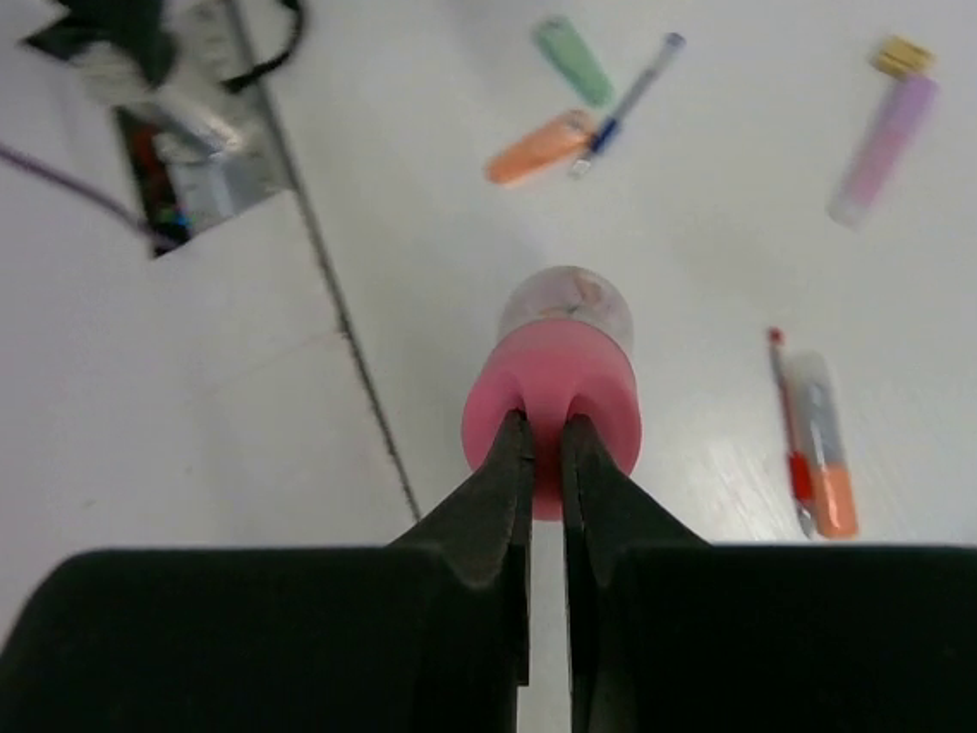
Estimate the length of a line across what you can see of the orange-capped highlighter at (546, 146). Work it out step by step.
True size: about 9.0 cm
Endpoints: (488, 179), (593, 120)
Size in the image = sqrt((593 - 488)^2 + (179 - 120)^2) = 120 px
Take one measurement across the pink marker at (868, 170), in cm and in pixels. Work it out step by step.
True size: about 12.3 cm
Endpoints: (838, 222), (924, 77)
Size in the image = sqrt((924 - 838)^2 + (222 - 77)^2) = 169 px
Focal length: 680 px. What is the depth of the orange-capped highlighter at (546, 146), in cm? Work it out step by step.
Distance from the camera = focal length * true size / size in the image = 680 * 9.0 / 120 = 51.0 cm
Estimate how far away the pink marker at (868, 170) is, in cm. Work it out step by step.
Distance from the camera = focal length * true size / size in the image = 680 * 12.3 / 169 = 49.5 cm
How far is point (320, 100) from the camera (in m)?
0.55
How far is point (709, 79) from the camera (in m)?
0.51
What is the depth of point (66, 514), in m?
0.51
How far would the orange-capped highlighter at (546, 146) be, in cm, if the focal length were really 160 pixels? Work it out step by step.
Distance from the camera = focal length * true size / size in the image = 160 * 9.0 / 120 = 12.0 cm
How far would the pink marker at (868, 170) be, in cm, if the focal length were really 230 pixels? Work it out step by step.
Distance from the camera = focal length * true size / size in the image = 230 * 12.3 / 169 = 16.7 cm
